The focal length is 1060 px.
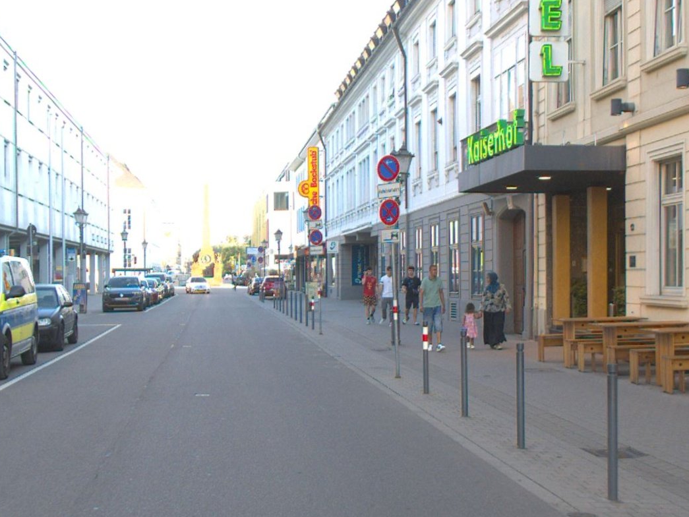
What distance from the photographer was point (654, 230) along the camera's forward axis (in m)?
18.9

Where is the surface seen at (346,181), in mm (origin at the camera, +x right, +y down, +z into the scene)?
(87, -4323, 63304)

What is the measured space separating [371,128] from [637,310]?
3427cm

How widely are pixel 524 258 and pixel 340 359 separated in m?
10.1

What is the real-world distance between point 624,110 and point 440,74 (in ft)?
53.4

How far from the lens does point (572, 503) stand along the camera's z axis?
7.53 m

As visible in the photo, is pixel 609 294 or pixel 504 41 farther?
pixel 504 41

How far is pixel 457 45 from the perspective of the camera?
34400 mm

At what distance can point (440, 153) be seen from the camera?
3715 cm

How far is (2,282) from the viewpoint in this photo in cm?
1703

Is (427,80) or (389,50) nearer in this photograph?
(427,80)

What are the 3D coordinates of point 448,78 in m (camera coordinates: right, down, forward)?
(3.42, -5.68, 35.62)

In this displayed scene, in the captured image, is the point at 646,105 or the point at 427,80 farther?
the point at 427,80

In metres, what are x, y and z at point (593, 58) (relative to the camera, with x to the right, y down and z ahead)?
(5.08, -3.90, 22.18)

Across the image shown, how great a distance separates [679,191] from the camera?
60.0 feet

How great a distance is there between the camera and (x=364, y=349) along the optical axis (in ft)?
76.3

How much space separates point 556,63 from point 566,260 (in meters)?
4.60

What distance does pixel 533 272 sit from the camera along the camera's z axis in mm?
26197

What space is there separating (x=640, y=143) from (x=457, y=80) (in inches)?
609

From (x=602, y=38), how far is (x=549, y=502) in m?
15.9

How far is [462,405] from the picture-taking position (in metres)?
13.1

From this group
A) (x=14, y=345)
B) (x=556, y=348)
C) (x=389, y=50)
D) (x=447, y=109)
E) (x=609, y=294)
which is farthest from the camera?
(x=389, y=50)

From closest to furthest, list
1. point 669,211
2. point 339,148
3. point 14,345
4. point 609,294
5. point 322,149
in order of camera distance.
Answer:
point 14,345, point 669,211, point 609,294, point 339,148, point 322,149
